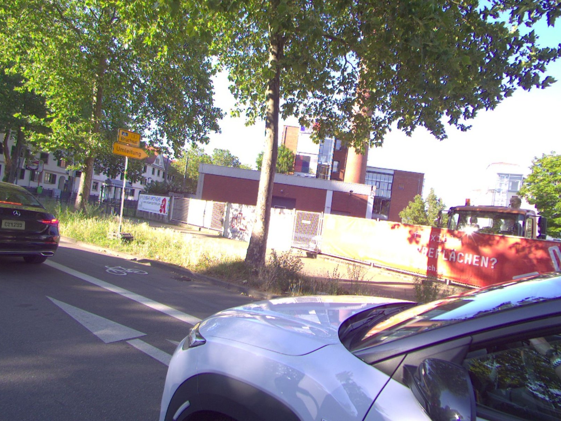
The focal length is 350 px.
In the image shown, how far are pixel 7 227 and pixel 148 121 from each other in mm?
15350

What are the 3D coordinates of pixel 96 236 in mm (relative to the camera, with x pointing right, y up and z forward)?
(-5710, -770, 10697)

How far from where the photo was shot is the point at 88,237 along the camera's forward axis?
1094 centimetres

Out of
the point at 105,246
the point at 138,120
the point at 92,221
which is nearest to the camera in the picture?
the point at 105,246

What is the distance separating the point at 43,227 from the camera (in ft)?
19.7

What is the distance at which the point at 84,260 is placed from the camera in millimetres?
7976

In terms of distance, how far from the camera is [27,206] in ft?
19.7

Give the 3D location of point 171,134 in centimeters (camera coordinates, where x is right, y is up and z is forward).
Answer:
(-587, 391, 1866)

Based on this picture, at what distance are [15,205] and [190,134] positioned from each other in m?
15.7

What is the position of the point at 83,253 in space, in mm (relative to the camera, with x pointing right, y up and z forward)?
(-5131, -1076, 9009)

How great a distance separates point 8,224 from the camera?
5580mm

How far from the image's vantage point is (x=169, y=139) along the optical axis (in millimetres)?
21089

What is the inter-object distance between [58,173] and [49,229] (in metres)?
61.8

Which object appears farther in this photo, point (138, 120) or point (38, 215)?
point (138, 120)

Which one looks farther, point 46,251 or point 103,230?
point 103,230

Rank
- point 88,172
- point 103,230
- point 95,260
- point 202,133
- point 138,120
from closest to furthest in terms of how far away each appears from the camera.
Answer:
point 95,260, point 103,230, point 88,172, point 138,120, point 202,133

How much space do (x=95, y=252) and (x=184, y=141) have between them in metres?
11.4

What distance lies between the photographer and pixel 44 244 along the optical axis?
6.08 meters

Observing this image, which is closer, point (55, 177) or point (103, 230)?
point (103, 230)

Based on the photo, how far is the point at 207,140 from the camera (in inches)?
735

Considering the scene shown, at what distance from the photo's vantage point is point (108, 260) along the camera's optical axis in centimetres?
837

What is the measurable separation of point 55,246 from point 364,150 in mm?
7965

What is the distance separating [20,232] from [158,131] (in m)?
16.5
